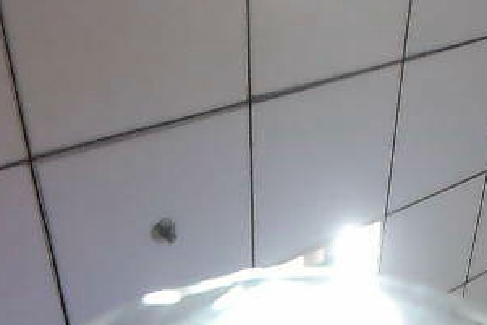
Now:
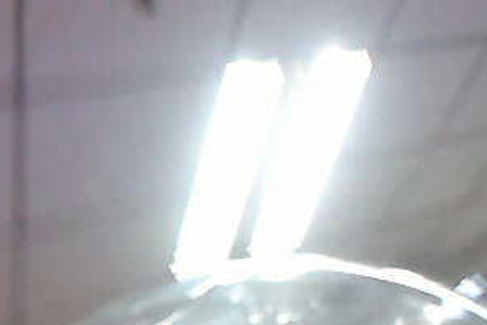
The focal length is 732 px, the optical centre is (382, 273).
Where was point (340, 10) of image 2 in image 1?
[341, 190]
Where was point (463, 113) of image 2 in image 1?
[485, 245]
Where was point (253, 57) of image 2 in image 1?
[274, 255]
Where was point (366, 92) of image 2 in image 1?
[387, 254]
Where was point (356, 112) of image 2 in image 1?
[384, 274]
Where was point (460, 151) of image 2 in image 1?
out of view
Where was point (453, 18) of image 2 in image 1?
[447, 165]
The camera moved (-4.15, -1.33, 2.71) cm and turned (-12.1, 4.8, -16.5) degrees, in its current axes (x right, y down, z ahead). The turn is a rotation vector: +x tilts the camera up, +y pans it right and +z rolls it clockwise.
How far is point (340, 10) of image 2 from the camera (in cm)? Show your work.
Same point in image 1: (341, 190)
Lens distortion: small
With the camera's turn undone = (341, 190) rotated by (12.1, -4.8, 16.5) degrees = (326, 10)
Parallax in x = 326 - 340 = -14 px
Pixels from centre = 326 - 382 = -56 px
Depth = (focal length * move right - pixels from centre * move ahead) / parallax = (732 * (-4.15) - (-56) * 2.71) / (-14) = (-3037.8 - (-151.76)) / (-14) = -2886.04 / (-14) = 206.1 cm
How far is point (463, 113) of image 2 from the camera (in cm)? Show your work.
Same point in image 1: (485, 245)
Lens distortion: small
With the camera's turn undone = (485, 245) rotated by (12.1, -4.8, 16.5) degrees = (452, 112)
Parallax in x = 452 - 463 = -11 px
Pixels from centre = 452 - 382 = 70 px
Depth = (focal length * move right - pixels from centre * move ahead) / parallax = (732 * (-4.15) - 70 * 2.71) / (-11) = (-3037.8 - 189.7) / (-11) = -3227.5 / (-11) = 293.4 cm
